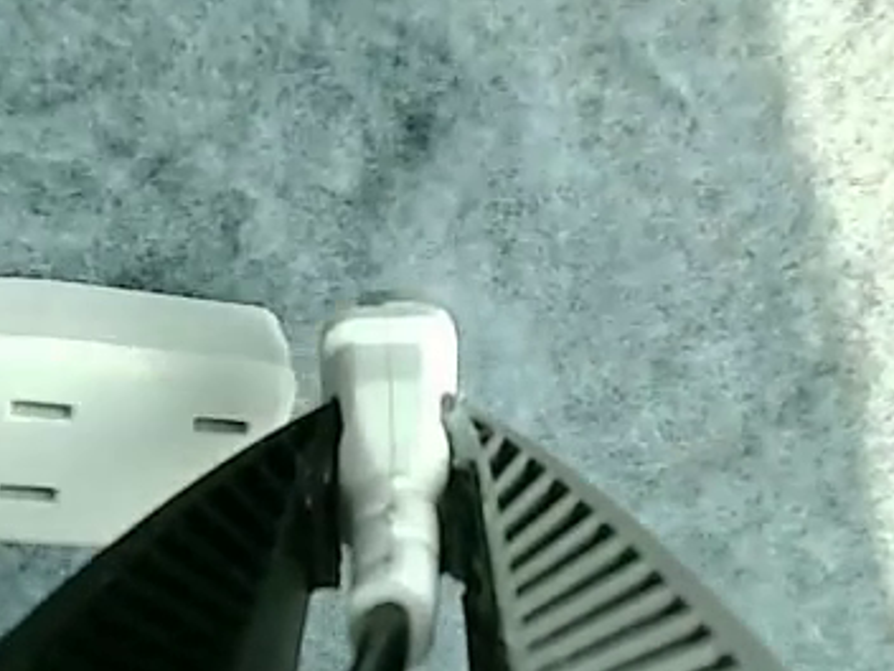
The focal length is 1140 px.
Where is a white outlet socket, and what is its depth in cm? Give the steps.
Pixel: (80, 407)
Edge pixels: (38, 542), (67, 284)
Apparent size = √((67 - 38)² + (542 - 284)²) = 260 px
True size ≈ 3.5 cm
Distance = focal length × true size / apparent size = 1140 × 3.5 / 260 = 15.3 cm
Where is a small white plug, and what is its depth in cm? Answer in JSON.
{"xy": [387, 364], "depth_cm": 12.6}
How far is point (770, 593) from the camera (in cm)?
23.4
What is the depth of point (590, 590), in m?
0.098
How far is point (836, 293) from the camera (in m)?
0.202
